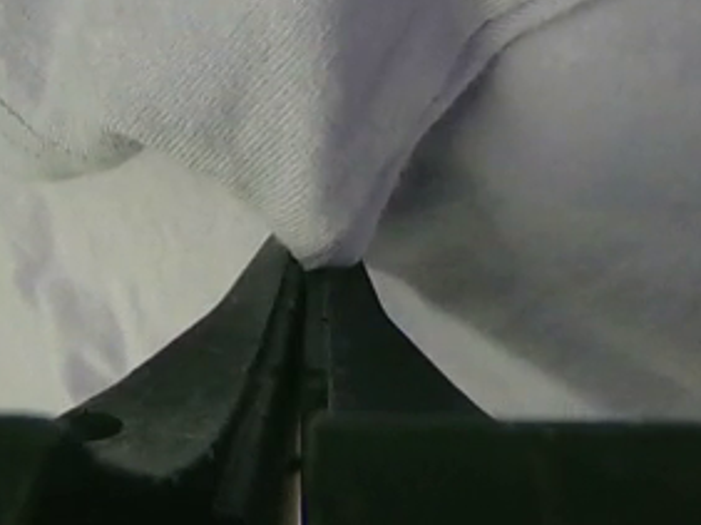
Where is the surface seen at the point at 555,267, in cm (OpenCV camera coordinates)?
(2.8, 0.0, 13.5)

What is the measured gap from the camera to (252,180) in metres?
0.115

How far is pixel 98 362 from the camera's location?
0.250 m

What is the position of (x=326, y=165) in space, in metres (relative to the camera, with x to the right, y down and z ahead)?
(-0.003, -0.011, 0.109)

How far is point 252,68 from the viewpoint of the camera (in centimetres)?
10.4

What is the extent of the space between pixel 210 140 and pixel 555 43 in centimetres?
4.2

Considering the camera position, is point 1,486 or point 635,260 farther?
point 635,260

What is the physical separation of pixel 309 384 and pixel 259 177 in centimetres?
3.0

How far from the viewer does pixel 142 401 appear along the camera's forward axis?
8.4 centimetres

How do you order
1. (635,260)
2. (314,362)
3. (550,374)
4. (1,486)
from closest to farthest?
(1,486) → (314,362) → (635,260) → (550,374)

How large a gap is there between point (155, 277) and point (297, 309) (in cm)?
10.0

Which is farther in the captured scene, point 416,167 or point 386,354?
point 416,167

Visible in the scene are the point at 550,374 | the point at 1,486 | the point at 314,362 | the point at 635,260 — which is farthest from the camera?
the point at 550,374

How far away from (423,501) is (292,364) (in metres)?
0.065

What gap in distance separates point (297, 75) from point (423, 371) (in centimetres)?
3.4

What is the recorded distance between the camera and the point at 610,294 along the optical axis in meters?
0.132

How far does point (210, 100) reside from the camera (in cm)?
10.9

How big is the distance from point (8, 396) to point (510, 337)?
21.1 centimetres

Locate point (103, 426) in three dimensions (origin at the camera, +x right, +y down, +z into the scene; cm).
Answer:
(-1.9, 1.2, 7.7)

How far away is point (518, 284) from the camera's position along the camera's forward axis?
0.464 ft

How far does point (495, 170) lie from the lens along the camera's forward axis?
0.130m

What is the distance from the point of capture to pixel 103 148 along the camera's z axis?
127 millimetres

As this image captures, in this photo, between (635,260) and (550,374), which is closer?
(635,260)
